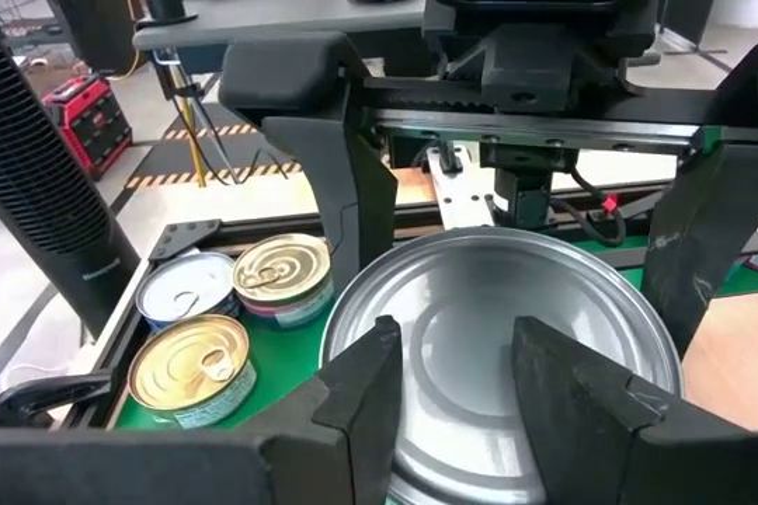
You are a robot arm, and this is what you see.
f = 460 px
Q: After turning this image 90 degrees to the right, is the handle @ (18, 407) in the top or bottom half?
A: top
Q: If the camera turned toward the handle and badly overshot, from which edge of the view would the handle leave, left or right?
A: right
